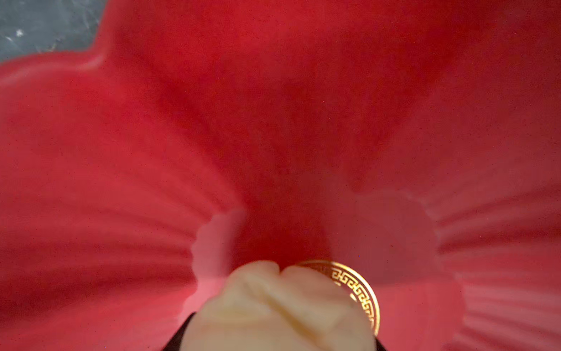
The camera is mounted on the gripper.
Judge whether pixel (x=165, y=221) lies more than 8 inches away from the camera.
No.
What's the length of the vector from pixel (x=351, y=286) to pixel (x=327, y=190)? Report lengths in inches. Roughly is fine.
~2 inches.
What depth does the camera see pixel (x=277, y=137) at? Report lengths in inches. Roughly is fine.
~4 inches.
